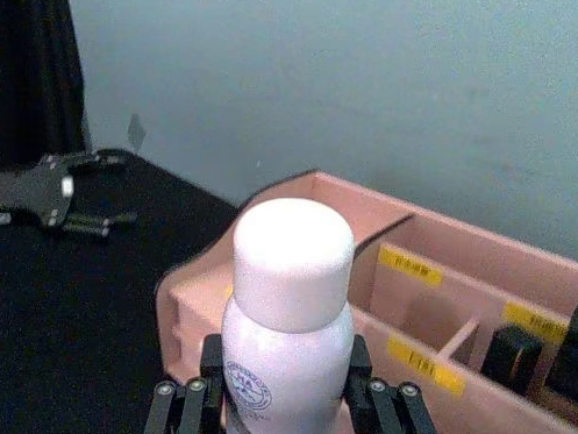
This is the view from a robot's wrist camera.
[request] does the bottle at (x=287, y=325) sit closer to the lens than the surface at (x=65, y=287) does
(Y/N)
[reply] Y.
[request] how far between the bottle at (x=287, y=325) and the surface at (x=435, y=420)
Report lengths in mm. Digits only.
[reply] 211
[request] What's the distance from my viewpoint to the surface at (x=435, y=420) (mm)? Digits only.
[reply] 286
